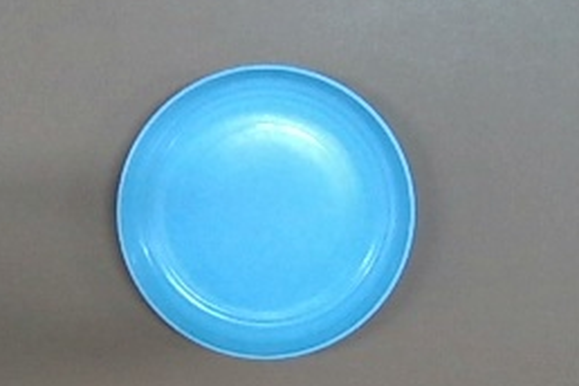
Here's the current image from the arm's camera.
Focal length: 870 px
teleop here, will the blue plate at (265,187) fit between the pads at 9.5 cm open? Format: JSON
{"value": false}
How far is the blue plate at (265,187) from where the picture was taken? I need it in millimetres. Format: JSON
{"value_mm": 589}
